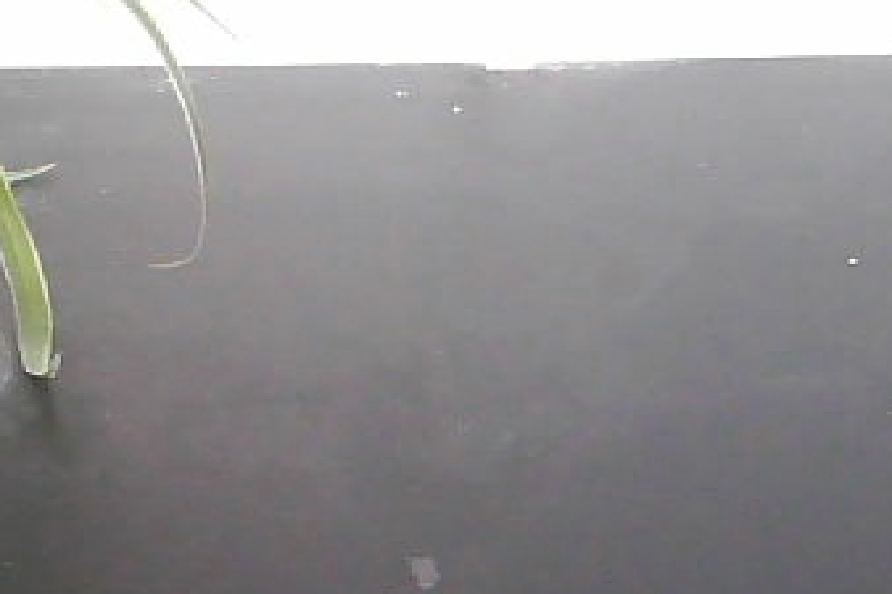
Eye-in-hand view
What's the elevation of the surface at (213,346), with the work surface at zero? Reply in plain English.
It's 0 mm up.
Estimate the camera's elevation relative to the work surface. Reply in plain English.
It's 233 mm up.
